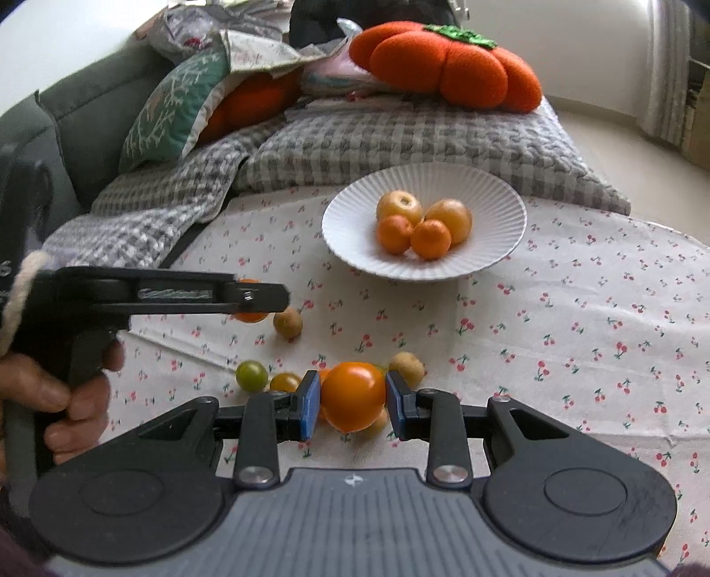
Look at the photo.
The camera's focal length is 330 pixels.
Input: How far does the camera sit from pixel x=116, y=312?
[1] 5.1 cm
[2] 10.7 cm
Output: 2
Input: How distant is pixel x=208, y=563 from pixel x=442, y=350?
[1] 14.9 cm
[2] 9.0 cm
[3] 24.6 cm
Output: 3
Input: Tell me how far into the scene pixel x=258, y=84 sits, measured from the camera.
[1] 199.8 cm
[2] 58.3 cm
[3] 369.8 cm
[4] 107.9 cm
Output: 2
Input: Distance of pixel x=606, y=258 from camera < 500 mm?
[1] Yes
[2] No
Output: 1
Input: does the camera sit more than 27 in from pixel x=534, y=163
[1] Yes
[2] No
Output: 2
